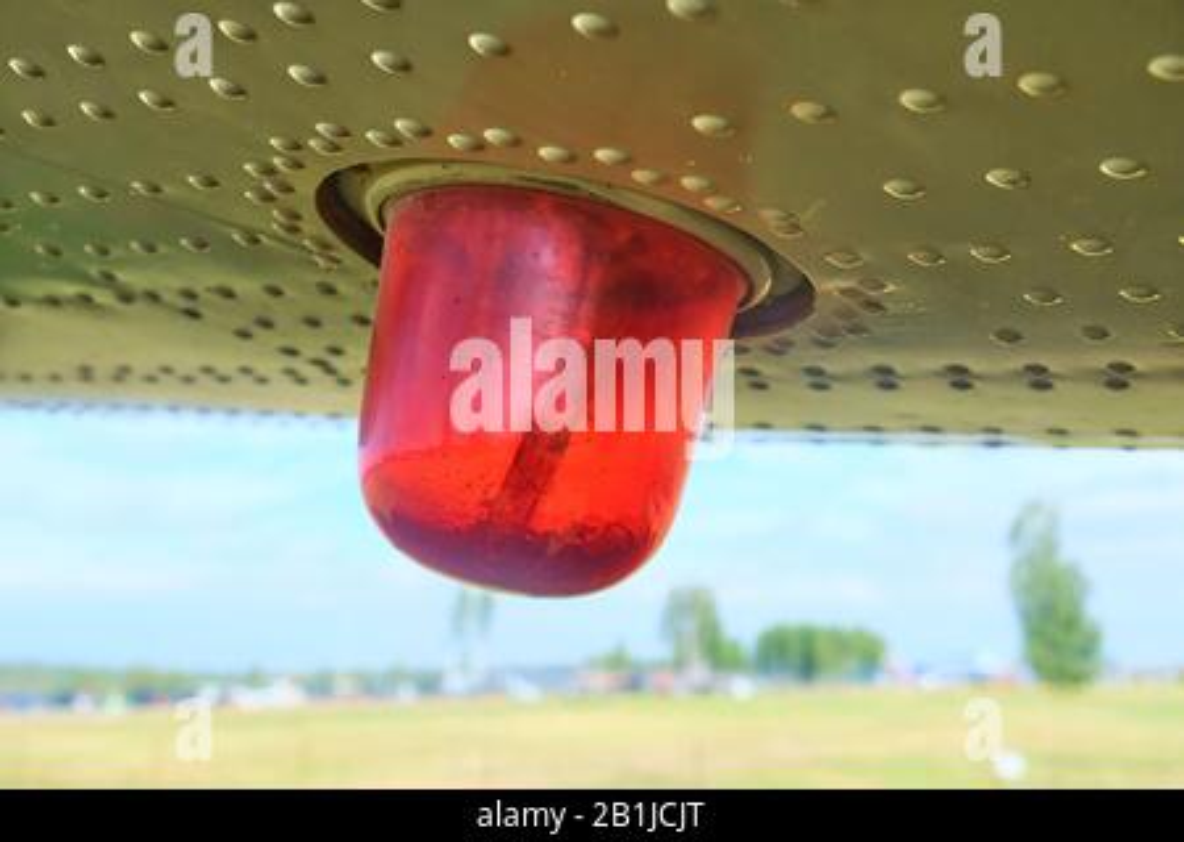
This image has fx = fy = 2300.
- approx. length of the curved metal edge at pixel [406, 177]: 5.5 in.
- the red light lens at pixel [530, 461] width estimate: 4.0 in.
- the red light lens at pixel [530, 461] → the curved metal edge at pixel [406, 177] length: 3.2 in.
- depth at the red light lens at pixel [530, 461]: 23.1 in.
